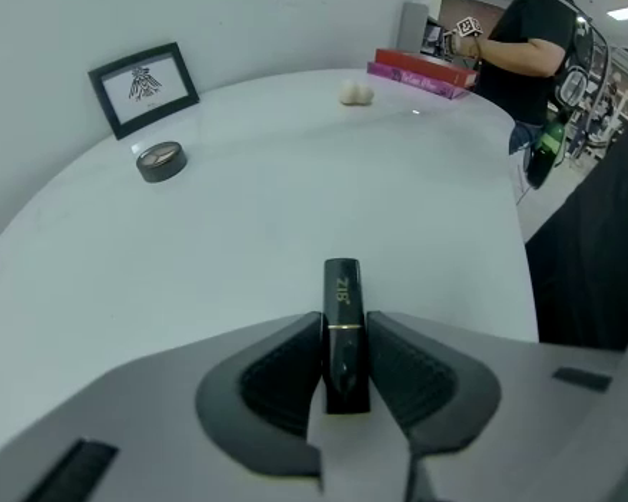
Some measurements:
<question>How far is the black lipstick tube located at (344,294) from the spot at pixel (172,182) (millimeters)? Answer in a sentence.</question>
<answer>The real-world distance between the black lipstick tube located at (344,294) and the spot at pixel (172,182) is approximately 187 millimetres.</answer>
<question>Quick one: depth of the small round compact located at (161,159) (millimeters)? Answer in a sentence.</question>
<answer>From where the picture was taken, the small round compact located at (161,159) is about 176 millimetres away.</answer>
<question>Estimate the camera's range to the black lipstick tube located at (344,294). Give it in millimeters. Answer in a sentence.</question>
<answer>The camera's distance to the black lipstick tube located at (344,294) comes out to 115 millimetres.</answer>
<question>Compute the norm of the vector from the spot at pixel (339,382) to the small round compact located at (161,159). Give it in millimeters. Answer in a sentence.</question>
<answer>The actual distance between the spot at pixel (339,382) and the small round compact located at (161,159) is close to 231 millimetres.</answer>
<question>does the spot at pixel (475,342) sit closer to the lens than the spot at pixel (227,281) does</question>
<answer>yes</answer>
<question>Which sits further from the lens, the spot at pixel (339,382) or the spot at pixel (158,145)? Answer in a sentence.</question>
<answer>Comparing the spot at pixel (339,382) and the spot at pixel (158,145), the more distant object is the spot at pixel (158,145).</answer>
<question>Tell me the depth offset from the spot at pixel (413,297) to the spot at pixel (172,182). Give it in millimeters. Answer in a sentence.</question>
<answer>The spot at pixel (172,182) is farther from the camera than the spot at pixel (413,297) by 60 millimetres.</answer>
<question>The spot at pixel (247,79): less than 560 millimetres from camera?</question>
<answer>yes</answer>
